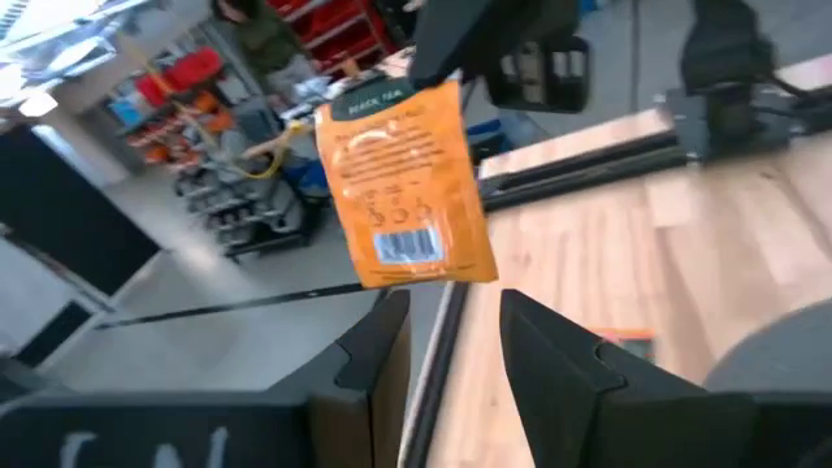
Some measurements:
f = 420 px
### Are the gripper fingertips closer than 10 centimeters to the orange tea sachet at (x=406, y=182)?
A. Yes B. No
A

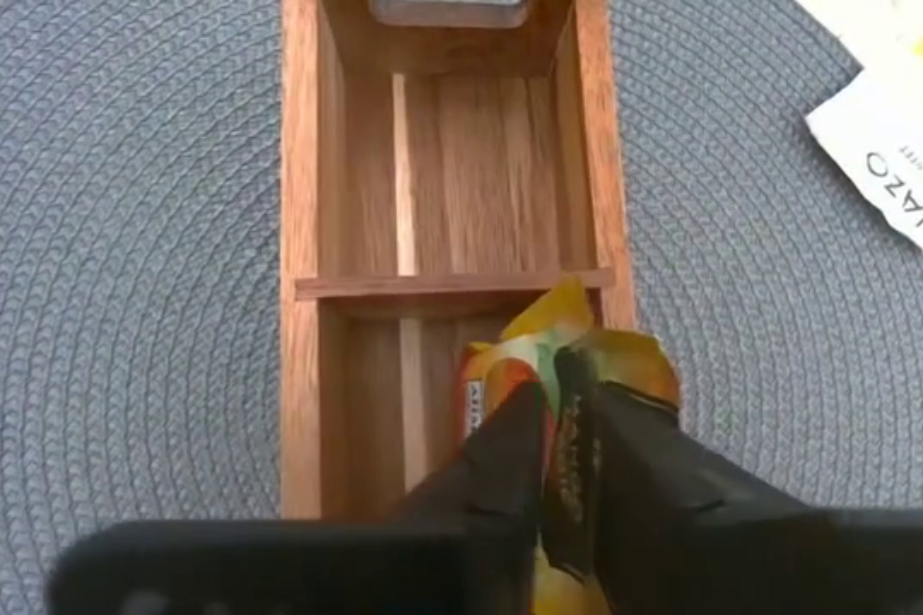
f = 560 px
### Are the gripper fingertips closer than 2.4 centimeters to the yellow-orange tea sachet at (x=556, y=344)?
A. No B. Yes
B

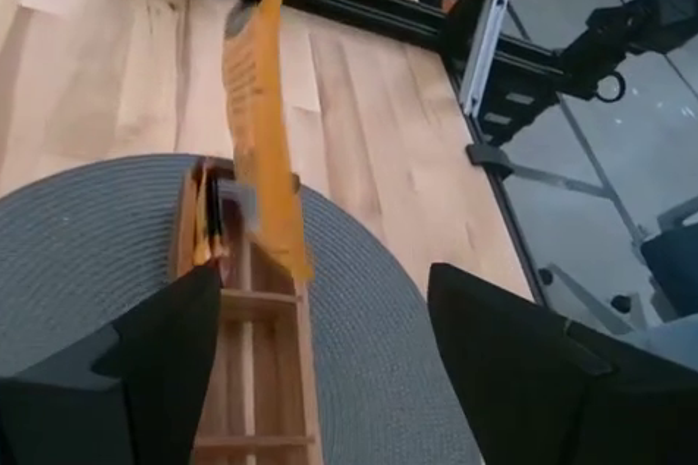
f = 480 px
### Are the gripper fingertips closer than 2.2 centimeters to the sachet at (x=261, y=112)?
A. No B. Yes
A

